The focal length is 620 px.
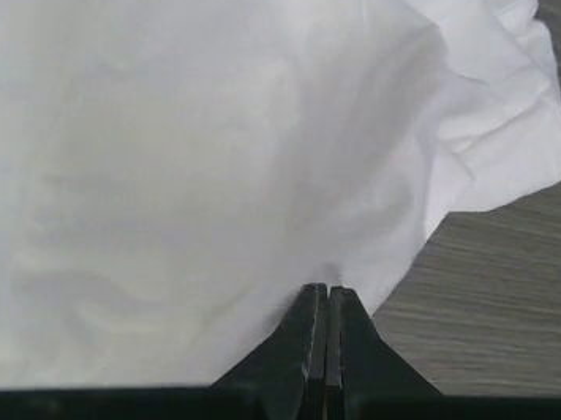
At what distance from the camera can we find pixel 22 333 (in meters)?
0.179

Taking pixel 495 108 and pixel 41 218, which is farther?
pixel 495 108

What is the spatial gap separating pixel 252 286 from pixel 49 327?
0.059 m

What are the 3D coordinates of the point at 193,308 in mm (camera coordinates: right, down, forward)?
(-26, 30, 192)

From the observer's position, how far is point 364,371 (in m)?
0.091

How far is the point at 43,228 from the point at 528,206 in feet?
0.591

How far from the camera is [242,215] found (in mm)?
194

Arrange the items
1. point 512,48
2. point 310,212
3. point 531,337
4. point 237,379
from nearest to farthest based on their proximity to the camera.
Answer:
point 237,379
point 310,212
point 512,48
point 531,337

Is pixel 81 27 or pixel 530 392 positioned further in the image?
pixel 530 392

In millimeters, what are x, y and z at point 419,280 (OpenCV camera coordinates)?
(53, 27, 232)

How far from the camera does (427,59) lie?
0.196 meters

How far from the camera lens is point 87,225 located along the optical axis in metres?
0.184

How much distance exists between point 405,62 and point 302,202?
0.056m

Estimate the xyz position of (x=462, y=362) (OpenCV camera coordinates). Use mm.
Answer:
(73, 61, 241)

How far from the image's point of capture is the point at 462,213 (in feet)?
0.776

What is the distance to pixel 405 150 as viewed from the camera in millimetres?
188

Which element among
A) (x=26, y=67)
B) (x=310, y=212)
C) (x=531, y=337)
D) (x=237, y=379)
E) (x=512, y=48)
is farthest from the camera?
(x=531, y=337)

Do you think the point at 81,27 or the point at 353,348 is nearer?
the point at 353,348

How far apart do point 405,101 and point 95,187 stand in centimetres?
9.6

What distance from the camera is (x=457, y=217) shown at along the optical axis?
0.236m

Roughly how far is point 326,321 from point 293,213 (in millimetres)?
79

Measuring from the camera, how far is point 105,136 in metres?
0.182

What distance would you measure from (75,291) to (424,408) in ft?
0.539
